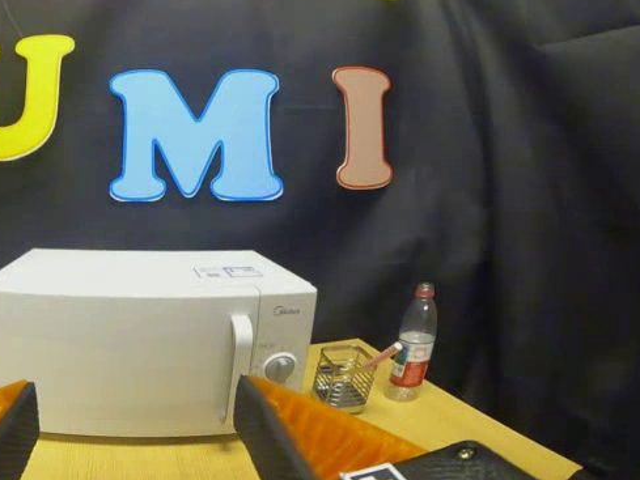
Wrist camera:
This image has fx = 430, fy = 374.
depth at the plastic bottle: 637 mm.
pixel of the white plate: Not found.
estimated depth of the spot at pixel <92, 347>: 404 mm.
